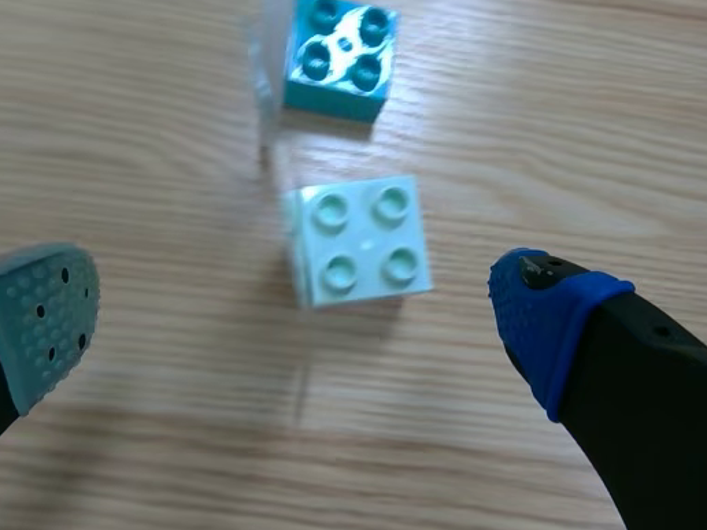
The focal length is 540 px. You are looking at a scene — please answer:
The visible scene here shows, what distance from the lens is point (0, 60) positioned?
179 millimetres

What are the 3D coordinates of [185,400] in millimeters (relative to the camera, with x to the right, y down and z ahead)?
(-54, 44, 173)

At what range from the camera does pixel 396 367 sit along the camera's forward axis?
18.1cm

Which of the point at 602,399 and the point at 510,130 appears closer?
the point at 602,399

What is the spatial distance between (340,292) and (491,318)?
0.067m

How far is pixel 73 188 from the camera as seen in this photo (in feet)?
0.581

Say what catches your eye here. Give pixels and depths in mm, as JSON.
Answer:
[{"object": "pale mint two-by-two studded block", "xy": [355, 240], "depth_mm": 146}, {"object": "teal two-by-two studded block", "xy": [339, 55], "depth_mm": 165}]

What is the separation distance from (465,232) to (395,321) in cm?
4.0

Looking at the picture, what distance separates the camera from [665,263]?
0.640 feet

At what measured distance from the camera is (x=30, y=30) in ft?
0.594

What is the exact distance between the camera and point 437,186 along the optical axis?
0.620 ft

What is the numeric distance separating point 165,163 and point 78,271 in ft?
0.265

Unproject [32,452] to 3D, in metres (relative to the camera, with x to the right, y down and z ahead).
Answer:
(-0.101, 0.059, 0.166)

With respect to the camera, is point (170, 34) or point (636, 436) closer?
point (636, 436)

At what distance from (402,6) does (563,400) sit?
0.154m

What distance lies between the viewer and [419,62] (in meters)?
0.193

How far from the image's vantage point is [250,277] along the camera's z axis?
0.179 m

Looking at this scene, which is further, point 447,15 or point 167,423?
point 447,15
